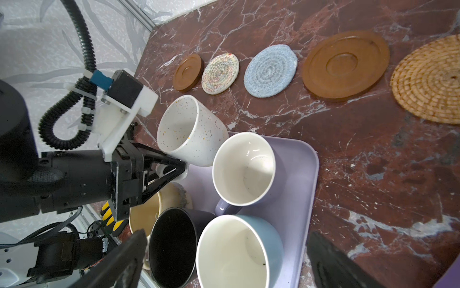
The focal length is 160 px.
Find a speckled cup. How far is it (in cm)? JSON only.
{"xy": [192, 134], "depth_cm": 21.9}
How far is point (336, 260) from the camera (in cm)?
6.9
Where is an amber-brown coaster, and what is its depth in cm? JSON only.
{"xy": [345, 64], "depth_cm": 24.9}
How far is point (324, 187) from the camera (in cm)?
22.6
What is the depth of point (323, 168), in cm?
23.3
